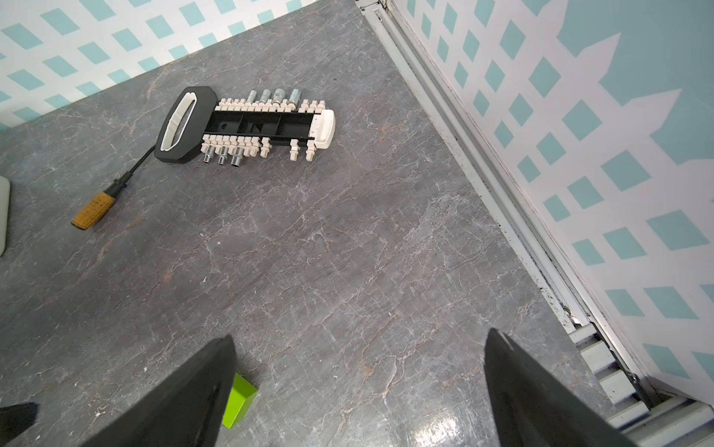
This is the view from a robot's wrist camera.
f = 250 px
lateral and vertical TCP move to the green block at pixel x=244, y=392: left 11.9 centimeters, down 19.5 centimeters
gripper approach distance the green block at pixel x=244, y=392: 10.1 centimeters
